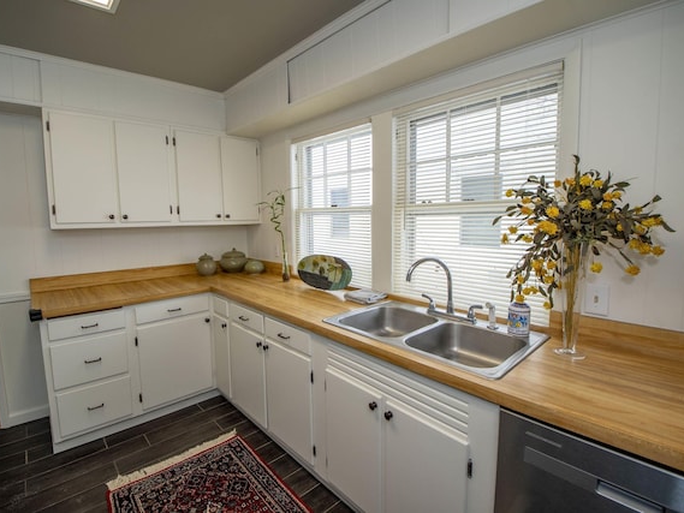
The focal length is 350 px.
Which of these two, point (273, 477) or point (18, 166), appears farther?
point (18, 166)

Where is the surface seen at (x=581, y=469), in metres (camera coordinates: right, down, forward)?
(0.63, 0.56, 0.93)

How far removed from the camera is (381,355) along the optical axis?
1411mm

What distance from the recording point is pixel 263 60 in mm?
2422

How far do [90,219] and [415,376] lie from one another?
246 centimetres

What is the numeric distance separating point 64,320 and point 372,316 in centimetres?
187

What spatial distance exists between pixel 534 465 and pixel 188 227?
3.04 m

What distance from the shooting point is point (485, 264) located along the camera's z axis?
1.79 meters

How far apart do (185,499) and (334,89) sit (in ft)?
7.68

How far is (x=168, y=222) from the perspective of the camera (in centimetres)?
280

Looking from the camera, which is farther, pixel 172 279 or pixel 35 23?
pixel 172 279

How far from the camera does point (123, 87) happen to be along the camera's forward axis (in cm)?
257

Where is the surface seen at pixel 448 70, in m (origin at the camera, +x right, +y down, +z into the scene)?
(0.55, -0.95, 1.80)

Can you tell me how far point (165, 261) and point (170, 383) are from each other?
3.54 feet

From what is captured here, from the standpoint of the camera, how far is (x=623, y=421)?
906 millimetres

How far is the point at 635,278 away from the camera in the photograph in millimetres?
1363

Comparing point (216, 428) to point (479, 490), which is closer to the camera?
point (479, 490)

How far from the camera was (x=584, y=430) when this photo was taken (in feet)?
3.00

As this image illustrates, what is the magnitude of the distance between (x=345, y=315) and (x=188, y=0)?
5.88ft

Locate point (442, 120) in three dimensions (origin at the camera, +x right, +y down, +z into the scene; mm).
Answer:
(548, -741, 1916)

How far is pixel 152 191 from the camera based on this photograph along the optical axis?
2.70 metres

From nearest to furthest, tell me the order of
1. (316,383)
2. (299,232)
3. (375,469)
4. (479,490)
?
(479,490)
(375,469)
(316,383)
(299,232)

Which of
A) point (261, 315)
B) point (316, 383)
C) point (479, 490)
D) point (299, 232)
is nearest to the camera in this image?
point (479, 490)
